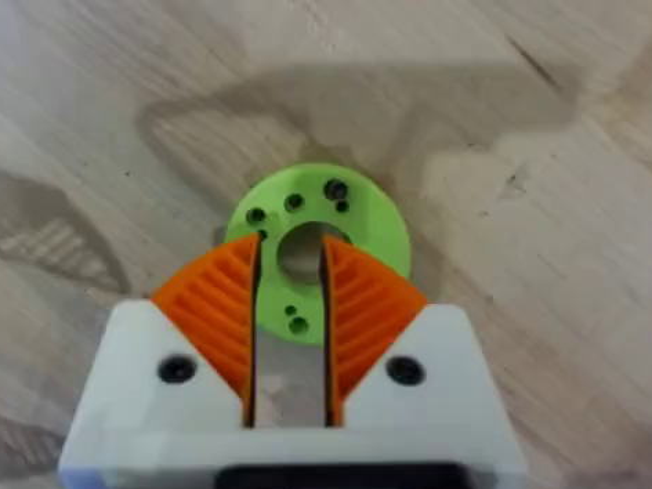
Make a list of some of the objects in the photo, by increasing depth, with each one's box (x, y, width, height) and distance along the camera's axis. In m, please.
orange plastic object: [323, 236, 105, 189]; 0.137 m
orange plastic object: [151, 233, 109, 190]; 0.137 m
green round plastic disc: [225, 163, 185, 181]; 0.230 m

